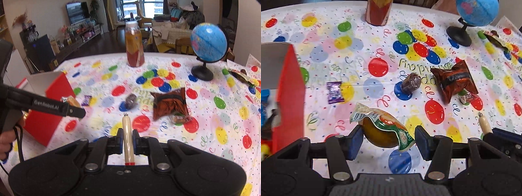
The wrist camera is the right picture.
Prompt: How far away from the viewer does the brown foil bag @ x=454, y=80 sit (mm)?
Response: 305 mm.

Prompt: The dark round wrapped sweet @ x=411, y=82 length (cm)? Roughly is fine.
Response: 4 cm.

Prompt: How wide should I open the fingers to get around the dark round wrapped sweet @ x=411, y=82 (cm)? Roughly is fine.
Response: 3 cm.

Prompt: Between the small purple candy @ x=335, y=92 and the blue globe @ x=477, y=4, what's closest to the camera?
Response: The small purple candy.

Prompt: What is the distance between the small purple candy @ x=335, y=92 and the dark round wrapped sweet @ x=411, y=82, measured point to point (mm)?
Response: 138 mm.

